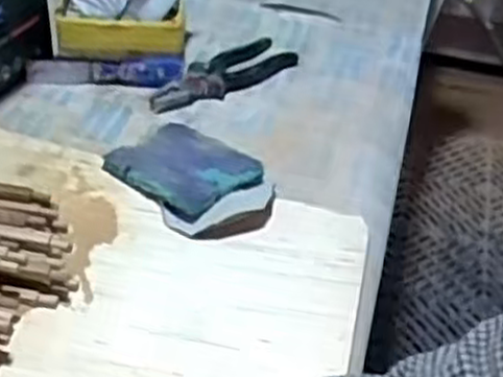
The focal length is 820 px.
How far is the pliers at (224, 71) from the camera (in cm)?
91.9
